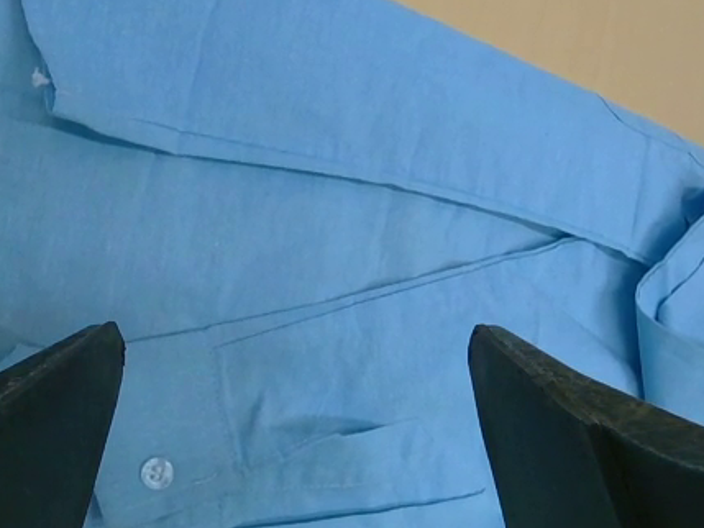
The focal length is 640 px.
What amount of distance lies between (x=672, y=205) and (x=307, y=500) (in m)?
0.271

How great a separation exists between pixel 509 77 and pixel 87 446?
0.868 ft

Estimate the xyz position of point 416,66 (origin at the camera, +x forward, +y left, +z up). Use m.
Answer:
(0.287, -0.028, 0.088)

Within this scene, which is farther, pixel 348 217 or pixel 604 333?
pixel 604 333

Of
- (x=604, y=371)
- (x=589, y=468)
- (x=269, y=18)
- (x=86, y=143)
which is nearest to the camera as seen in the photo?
(x=589, y=468)

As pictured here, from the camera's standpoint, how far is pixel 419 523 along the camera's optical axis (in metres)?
0.302

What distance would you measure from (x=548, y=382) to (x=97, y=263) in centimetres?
16.8

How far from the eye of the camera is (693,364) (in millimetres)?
361

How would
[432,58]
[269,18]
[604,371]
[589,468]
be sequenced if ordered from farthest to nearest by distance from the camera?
[604,371]
[432,58]
[269,18]
[589,468]

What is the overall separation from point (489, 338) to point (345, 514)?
0.176m

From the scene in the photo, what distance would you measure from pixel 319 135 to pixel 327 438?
0.417 ft

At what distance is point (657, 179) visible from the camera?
0.376 meters

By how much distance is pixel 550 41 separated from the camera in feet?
1.139

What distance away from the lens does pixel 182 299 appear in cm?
23.8

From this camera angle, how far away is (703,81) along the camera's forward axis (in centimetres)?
42.7

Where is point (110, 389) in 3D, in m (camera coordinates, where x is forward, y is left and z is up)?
(0.140, 0.054, -0.028)

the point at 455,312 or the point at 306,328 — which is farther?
the point at 455,312

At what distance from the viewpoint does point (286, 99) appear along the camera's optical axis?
0.254 meters

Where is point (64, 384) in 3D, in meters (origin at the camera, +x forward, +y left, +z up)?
(0.114, 0.052, -0.022)

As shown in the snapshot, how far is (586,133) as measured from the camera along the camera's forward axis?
13.56 inches

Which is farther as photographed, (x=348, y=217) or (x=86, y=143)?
(x=348, y=217)

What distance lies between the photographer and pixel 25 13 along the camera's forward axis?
0.200m
